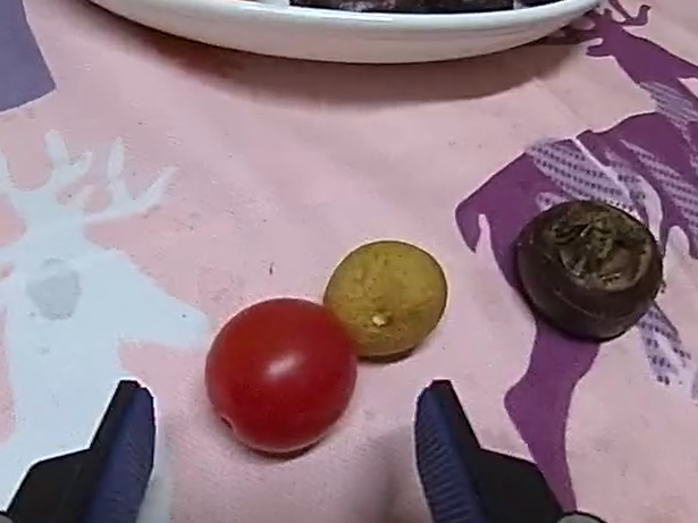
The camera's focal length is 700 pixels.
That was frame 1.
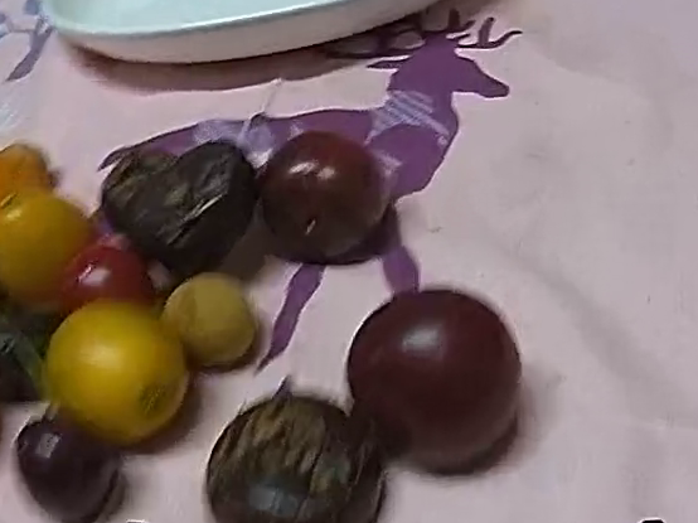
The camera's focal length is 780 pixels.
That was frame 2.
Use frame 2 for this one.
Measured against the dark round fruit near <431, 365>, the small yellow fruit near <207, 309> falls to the left in the image.
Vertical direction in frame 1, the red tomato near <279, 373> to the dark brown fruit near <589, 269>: up.
